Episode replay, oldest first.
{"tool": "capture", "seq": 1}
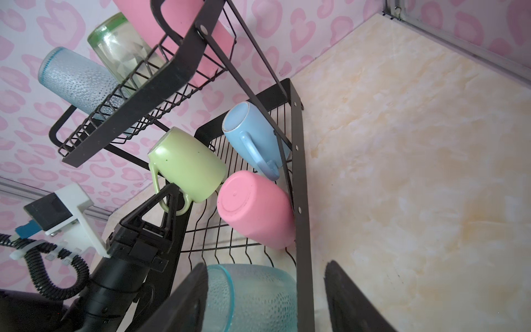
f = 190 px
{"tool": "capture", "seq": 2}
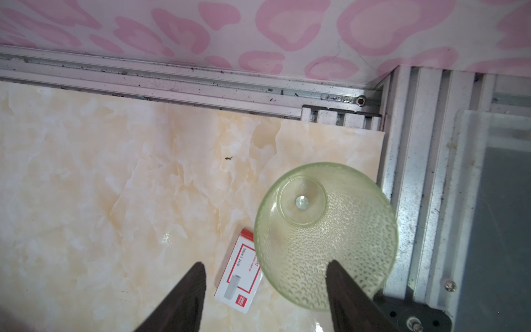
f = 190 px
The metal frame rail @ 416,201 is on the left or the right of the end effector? right
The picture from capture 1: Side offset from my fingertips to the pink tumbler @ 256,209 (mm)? left: 9
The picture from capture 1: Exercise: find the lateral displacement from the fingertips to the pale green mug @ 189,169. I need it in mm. left: 115
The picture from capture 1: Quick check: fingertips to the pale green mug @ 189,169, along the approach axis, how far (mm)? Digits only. 187
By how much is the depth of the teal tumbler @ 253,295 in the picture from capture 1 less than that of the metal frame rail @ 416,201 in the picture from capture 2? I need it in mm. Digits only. 29
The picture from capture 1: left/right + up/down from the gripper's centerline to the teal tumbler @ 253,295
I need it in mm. left: 10; down: 77
